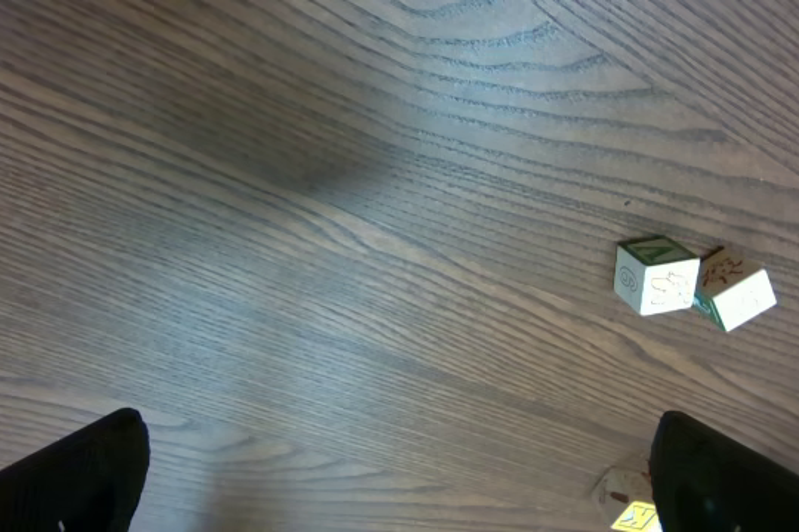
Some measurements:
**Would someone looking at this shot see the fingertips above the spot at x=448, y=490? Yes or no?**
Yes.

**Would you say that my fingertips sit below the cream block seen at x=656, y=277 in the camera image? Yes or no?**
Yes.

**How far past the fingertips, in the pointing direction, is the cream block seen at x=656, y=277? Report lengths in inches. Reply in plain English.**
To be level with the cream block seen at x=656, y=277, the gripper must still advance 6 inches.

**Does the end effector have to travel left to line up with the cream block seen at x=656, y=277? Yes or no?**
no

